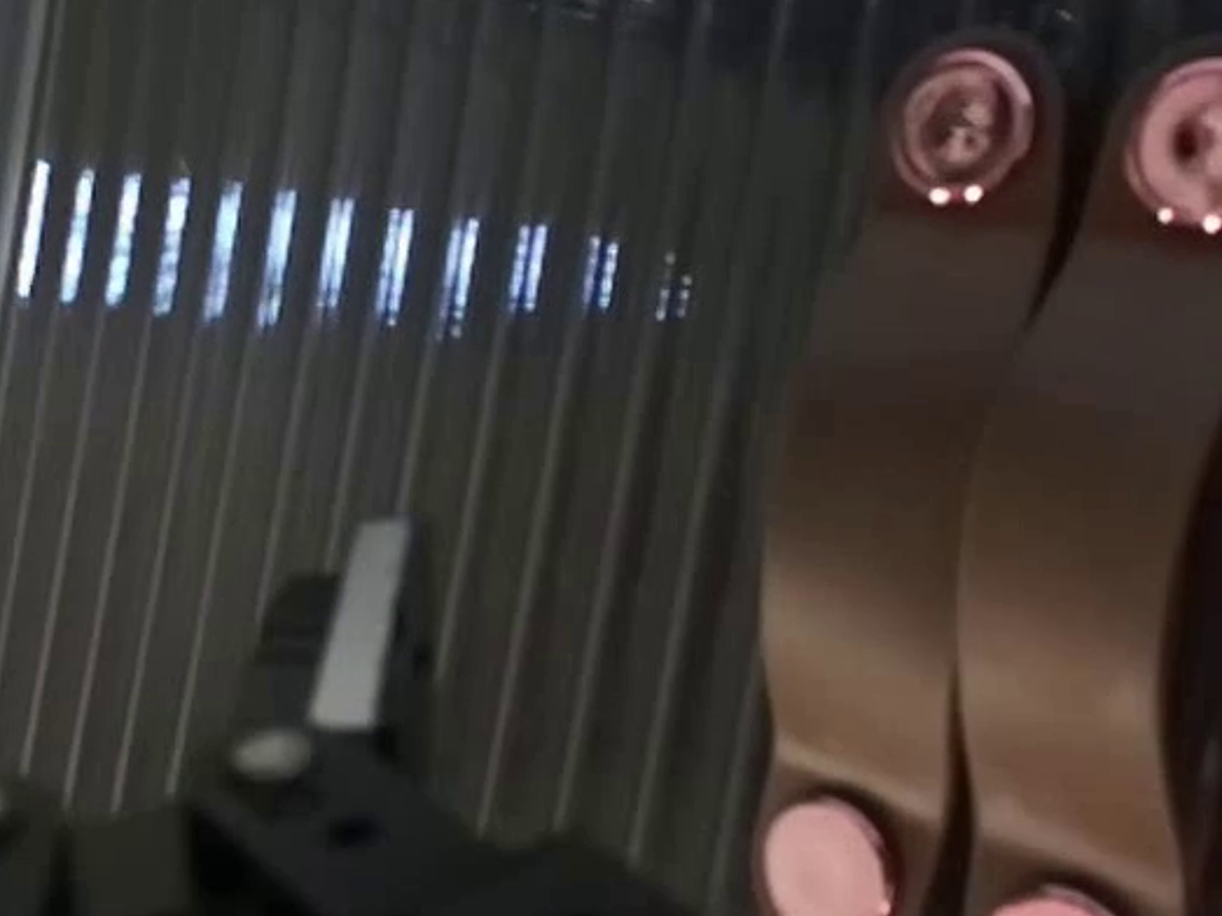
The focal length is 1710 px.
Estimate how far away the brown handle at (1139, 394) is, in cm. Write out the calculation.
Real span ≈ 7.7 cm
Edges: (1042, 888), (1208, 44)
Span in the image = sqrt((1208 - 1042)^2 + (888 - 44)^2) = 860 px
Distance from the camera = focal length * real span / span in the image = 1710 * 7.7 / 860 = 15.3 cm
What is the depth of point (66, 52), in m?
0.266
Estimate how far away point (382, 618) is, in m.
0.136
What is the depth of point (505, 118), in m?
0.210
